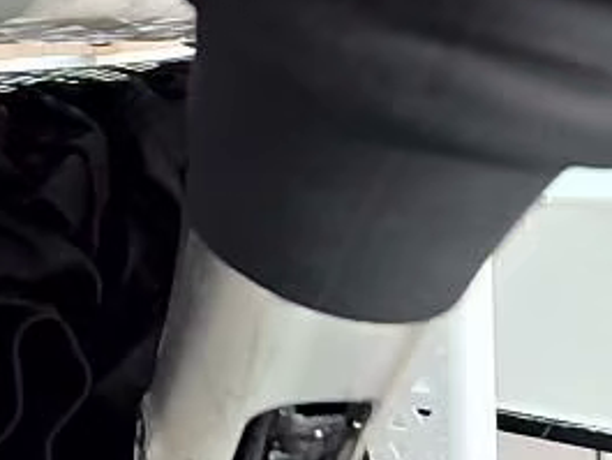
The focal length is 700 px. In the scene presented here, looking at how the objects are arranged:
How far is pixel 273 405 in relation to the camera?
0.08 meters

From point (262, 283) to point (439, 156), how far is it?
22 mm

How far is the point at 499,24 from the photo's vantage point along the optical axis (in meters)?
0.06

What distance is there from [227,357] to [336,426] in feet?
0.06

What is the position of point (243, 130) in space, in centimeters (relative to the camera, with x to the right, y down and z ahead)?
(-0.6, -0.9, 6.4)

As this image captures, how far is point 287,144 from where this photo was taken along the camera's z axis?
0.06 meters

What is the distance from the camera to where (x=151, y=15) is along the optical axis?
0.10 m

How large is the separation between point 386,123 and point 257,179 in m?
0.01

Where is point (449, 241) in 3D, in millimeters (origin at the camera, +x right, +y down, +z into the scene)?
(13, 1, 71)

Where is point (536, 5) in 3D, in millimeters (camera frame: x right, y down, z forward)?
(16, -17, 56)

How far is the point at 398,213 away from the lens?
2.63 inches

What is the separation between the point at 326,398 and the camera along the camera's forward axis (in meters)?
0.08

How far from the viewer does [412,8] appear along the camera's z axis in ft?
0.18

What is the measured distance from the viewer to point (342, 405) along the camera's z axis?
3.32 inches

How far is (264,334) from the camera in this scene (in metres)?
0.08

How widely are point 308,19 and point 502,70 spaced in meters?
0.02
